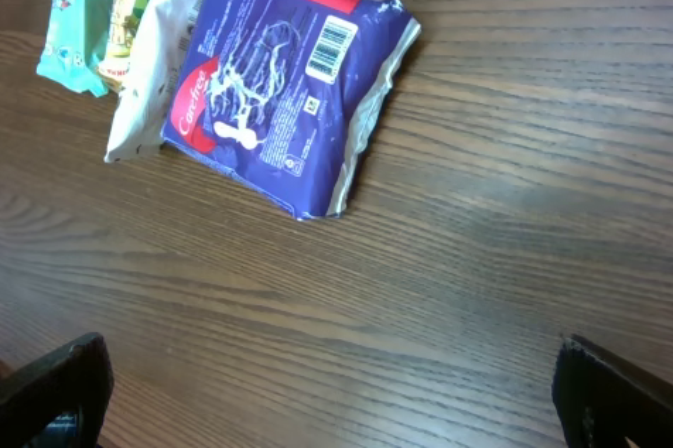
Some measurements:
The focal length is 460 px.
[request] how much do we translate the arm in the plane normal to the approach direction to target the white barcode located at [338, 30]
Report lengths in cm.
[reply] right 0.4 cm / up 4.9 cm
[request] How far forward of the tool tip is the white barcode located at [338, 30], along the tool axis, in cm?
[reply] 17.9 cm
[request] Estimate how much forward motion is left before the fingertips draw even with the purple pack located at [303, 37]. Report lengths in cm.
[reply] 18.6 cm
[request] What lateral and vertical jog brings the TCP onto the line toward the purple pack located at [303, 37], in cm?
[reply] left 1.5 cm / up 4.4 cm
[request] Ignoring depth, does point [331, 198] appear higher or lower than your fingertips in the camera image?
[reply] higher
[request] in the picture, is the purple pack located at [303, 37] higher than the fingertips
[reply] yes
